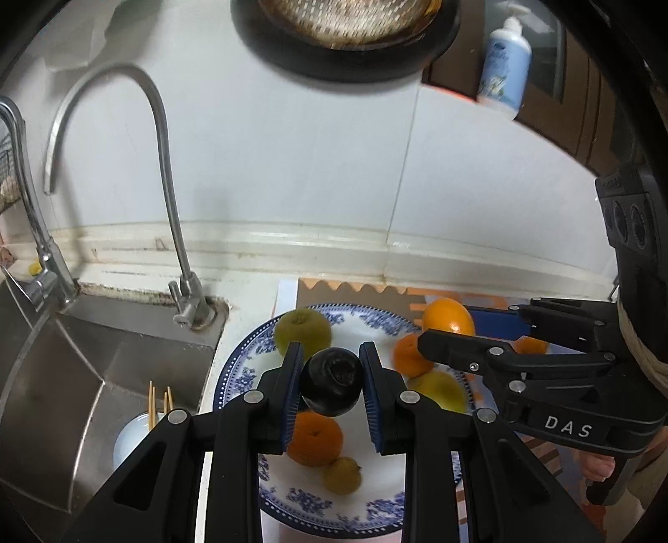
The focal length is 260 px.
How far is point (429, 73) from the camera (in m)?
0.231
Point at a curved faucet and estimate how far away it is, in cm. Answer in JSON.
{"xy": [196, 313], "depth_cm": 25.2}
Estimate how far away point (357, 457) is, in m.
0.158
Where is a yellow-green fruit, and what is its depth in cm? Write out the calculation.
Pixel: (304, 325)
Edge pixels: (276, 346), (327, 320)
Span in pixels = sqrt((327 - 276)^2 + (346 - 320)^2) = 57 px
True span: about 4.7 cm
Depth = focal length * true span / span in pixels = 260 * 4.7 / 57 = 21.4 cm
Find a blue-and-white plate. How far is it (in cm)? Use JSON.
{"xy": [293, 494], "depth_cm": 12.7}
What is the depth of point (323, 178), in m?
0.268
